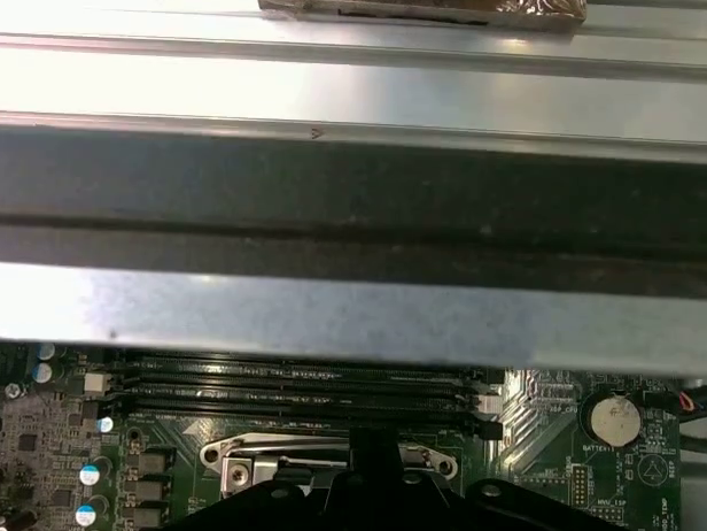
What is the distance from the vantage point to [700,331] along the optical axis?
0.130 feet

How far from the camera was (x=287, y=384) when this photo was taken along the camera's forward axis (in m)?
0.182

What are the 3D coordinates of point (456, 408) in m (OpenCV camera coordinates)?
(0.041, 0.057, 0.181)

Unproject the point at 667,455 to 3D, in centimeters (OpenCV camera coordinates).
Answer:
(12.8, 7.7, 18.4)

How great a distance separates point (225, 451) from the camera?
17.8cm

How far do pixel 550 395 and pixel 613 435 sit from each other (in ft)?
0.088

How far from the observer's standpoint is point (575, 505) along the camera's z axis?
0.181 m

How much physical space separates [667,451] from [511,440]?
64mm

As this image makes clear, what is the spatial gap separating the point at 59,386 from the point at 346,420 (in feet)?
0.385

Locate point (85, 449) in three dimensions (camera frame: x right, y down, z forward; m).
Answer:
(-0.108, 0.074, 0.178)

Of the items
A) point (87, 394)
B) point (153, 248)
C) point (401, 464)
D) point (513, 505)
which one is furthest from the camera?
point (87, 394)

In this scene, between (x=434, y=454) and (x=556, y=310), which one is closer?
(x=556, y=310)

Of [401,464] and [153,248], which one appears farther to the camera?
[401,464]

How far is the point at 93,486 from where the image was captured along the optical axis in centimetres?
17.6

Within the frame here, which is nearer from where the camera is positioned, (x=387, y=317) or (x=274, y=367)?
(x=387, y=317)

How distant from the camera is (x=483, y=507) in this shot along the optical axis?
10.1 cm

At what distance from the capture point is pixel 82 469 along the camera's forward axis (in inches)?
6.96

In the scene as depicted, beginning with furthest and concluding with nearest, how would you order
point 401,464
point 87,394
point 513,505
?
point 87,394
point 401,464
point 513,505

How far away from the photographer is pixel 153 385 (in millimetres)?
180

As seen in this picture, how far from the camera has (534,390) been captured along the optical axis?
185 mm

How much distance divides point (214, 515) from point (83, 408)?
0.322ft
